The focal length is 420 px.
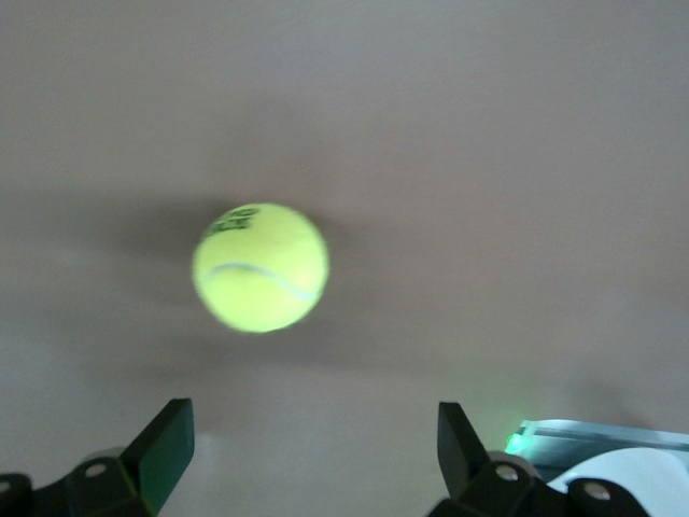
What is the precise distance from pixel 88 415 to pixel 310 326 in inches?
6.59

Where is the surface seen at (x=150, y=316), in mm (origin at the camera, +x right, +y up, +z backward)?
(-125, -35, -263)

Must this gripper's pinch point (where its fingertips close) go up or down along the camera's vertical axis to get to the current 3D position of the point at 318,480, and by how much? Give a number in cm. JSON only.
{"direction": "down", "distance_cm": 11.7}

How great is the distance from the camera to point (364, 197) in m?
0.248

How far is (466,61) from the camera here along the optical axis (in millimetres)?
225

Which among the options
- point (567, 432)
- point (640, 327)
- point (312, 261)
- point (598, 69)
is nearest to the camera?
point (312, 261)

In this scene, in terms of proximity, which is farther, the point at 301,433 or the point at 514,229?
the point at 301,433

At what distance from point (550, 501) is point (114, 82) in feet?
0.829

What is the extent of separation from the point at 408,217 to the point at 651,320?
0.206m

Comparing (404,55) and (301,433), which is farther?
(301,433)

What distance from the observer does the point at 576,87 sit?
0.774 feet

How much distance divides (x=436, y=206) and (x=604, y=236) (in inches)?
4.67

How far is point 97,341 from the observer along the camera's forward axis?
26.6 centimetres

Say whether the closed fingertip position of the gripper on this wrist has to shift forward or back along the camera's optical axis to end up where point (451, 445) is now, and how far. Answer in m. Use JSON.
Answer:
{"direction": "back", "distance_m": 0.035}

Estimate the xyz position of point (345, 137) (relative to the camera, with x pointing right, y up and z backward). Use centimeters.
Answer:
(-0.1, 6.9, -23.4)

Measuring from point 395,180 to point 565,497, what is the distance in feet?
0.592

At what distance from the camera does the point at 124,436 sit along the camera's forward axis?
0.970 ft

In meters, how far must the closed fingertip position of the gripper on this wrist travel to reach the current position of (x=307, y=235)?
0.085

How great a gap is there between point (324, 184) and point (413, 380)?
0.515 ft

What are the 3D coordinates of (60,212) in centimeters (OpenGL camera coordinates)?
(-16.2, 2.7, -23.4)

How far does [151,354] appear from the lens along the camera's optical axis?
273mm

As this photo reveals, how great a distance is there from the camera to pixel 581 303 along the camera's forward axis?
292mm

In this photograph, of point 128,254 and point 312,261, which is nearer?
point 312,261

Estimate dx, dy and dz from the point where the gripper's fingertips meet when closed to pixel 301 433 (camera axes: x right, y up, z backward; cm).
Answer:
(-2.3, -7.0, -14.7)

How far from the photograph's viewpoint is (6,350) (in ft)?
0.859

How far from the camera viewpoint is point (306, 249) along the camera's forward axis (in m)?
0.203

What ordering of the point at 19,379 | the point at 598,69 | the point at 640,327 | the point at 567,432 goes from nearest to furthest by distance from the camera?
1. the point at 598,69
2. the point at 19,379
3. the point at 640,327
4. the point at 567,432
